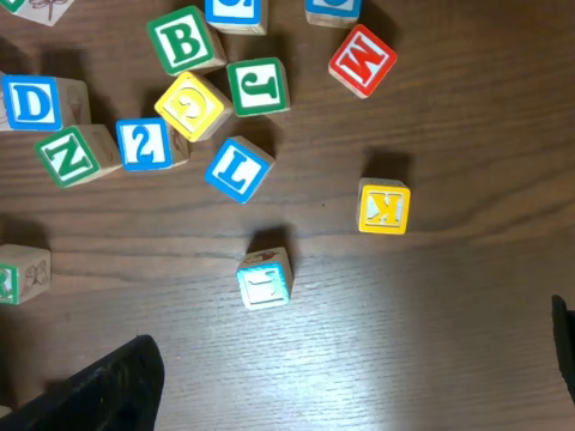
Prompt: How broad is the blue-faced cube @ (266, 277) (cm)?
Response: 3.5 cm

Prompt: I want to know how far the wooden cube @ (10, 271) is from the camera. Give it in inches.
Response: 9.6 in

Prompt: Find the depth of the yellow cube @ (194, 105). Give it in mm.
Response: 225 mm

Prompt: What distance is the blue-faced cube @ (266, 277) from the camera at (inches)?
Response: 9.9 in

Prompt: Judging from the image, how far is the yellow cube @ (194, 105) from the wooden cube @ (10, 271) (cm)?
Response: 16.1 cm

